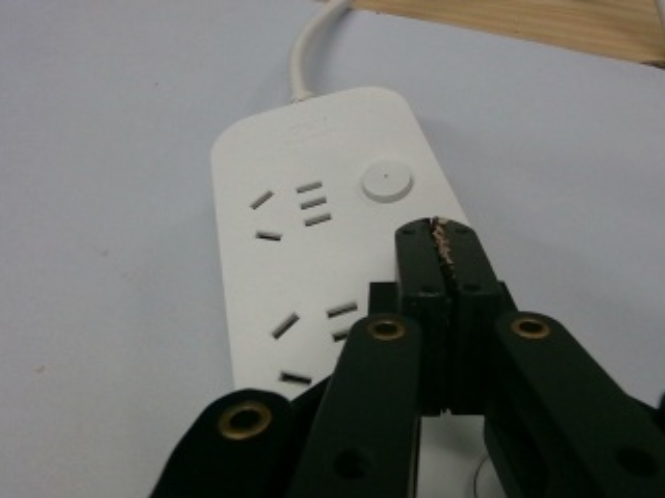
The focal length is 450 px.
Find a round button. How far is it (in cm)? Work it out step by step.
Pixel: (389, 173)
Edge pixels: (362, 181), (412, 181)
Apparent span = 412 − 362 = 50 px
Actual span ≈ 1.4 cm
Depth = focal length × actual span / apparent span = 450 × 1.4 / 50 = 12.6 cm
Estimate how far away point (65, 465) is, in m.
0.12
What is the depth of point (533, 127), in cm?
18.4
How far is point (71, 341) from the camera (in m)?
0.14
